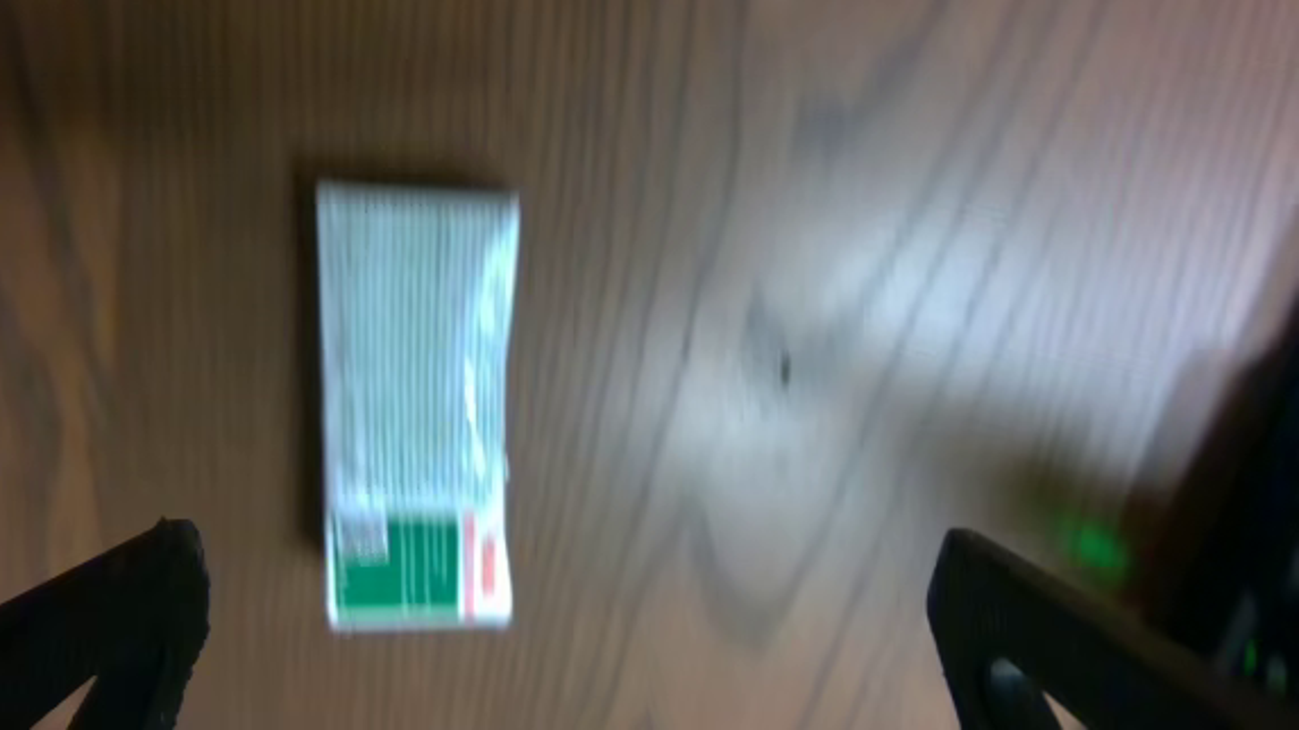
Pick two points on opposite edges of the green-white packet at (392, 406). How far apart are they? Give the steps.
Physical size ~ 4.7 cm
Edges: (323, 406), (504, 406)
Size in pixels = 504 - 323 = 181 px
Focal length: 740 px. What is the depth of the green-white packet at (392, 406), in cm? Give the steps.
Depth = focal length * physical size / size in pixels = 740 * 4.7 / 181 = 19.2 cm
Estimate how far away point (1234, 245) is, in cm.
24.6
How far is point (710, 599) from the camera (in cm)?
25.6
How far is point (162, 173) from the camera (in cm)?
19.3
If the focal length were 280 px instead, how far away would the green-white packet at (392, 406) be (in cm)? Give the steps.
Depth = focal length * physical size / size in pixels = 280 * 4.7 / 181 = 7.3 cm
